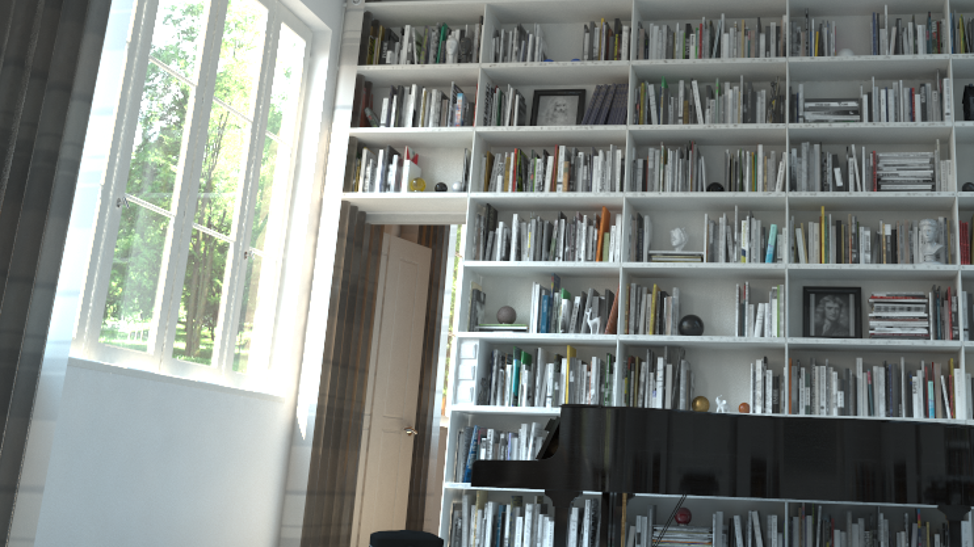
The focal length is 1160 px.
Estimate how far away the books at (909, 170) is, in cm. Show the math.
Edge pixels: (878, 170), (933, 171)
True span ≈ 29.0 cm
Apparent span = √((933 − 878)² + (171 − 170)²) = 55 px
Distance from the camera = focal length × true span / apparent span = 1160 × 29.0 / 55 = 611.6 cm
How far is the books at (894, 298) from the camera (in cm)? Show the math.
Edge pixels: (868, 298), (928, 298)
True span ≈ 30.0 cm
Apparent span = 928 − 868 = 60 px
Distance from the camera = focal length × true span / apparent span = 1160 × 30.0 / 60 = 580.0 cm
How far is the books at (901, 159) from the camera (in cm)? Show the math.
Edge pixels: (877, 158), (933, 158)
True span ≈ 29.0 cm
Apparent span = 933 − 877 = 56 px
Distance from the camera = focal length × true span / apparent span = 1160 × 29.0 / 56 = 600.7 cm
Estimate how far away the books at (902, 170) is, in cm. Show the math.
Edge pixels: (879, 170), (931, 172)
True span ≈ 27.1 cm
Apparent span = √((931 − 879)² + (172 − 170)²) = 52 px
Distance from the camera = focal length × true span / apparent span = 1160 × 27.1 / 52 = 604.5 cm
